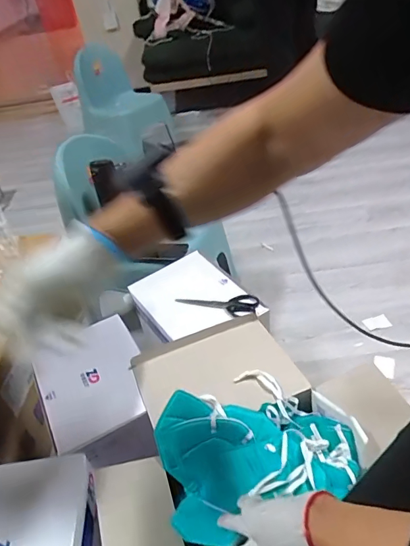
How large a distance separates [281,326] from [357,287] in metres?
0.33

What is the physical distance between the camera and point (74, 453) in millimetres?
631

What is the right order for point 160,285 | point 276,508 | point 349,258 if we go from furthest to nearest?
point 349,258, point 160,285, point 276,508

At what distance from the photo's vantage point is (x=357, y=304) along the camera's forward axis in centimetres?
133.7

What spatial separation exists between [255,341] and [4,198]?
1.93 m

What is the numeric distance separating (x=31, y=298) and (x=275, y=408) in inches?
16.22

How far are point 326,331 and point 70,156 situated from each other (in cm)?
89.9

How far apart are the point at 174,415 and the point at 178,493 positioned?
111 mm

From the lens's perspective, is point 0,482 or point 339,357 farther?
point 339,357

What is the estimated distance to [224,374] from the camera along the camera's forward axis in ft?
2.58

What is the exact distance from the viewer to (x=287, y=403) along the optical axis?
2.135 ft

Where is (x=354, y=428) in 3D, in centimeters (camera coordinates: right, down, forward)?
(20.9, 21.8, 56.4)

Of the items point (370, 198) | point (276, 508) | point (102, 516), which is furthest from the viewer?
point (370, 198)

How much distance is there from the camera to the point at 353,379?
2.175 feet

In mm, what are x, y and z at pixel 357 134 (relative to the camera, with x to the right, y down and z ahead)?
(126, -113, 352)

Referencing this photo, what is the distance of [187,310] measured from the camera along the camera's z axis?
89.8 centimetres

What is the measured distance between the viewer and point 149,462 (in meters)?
0.60

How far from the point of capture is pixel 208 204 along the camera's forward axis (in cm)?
42.4

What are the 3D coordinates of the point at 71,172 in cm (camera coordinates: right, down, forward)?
(-36.2, -27.1, 115.9)

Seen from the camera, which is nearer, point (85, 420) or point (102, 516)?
point (102, 516)

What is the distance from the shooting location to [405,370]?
108.9cm

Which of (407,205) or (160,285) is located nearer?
(160,285)

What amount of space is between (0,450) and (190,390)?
0.48m
